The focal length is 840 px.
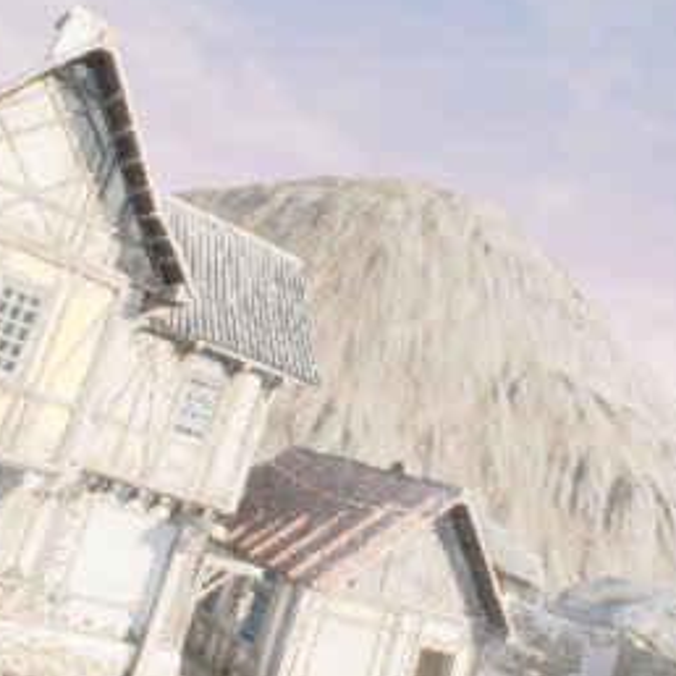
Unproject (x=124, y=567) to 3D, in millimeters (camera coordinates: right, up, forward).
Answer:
(-4272, -4531, 16514)

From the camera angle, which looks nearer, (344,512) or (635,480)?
(344,512)

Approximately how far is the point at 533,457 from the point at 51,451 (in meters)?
63.6

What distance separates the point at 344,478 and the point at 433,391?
54.2 metres

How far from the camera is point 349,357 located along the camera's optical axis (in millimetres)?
76961

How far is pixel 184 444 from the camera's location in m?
16.5

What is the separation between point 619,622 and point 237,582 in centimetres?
2406

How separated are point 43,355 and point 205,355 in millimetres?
5102

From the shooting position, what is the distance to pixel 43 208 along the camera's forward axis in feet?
38.6

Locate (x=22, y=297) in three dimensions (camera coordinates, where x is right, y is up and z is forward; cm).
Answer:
(-452, 58, 1171)

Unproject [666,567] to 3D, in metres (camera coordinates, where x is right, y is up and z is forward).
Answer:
(23.81, -16.69, 62.98)

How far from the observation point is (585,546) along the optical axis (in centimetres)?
6264

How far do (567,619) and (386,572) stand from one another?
23376 mm

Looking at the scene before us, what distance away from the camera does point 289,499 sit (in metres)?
22.9

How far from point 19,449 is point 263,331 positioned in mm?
6878

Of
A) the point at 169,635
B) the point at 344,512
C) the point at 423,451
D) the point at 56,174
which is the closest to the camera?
the point at 56,174

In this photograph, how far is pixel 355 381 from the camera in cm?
7440

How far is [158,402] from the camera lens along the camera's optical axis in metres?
16.2

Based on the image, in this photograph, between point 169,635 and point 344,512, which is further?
point 344,512

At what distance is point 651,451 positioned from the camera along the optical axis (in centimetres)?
7758

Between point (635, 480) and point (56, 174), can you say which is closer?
point (56, 174)

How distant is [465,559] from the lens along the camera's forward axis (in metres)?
21.3

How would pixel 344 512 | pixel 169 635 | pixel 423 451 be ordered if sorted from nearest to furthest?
pixel 169 635 → pixel 344 512 → pixel 423 451
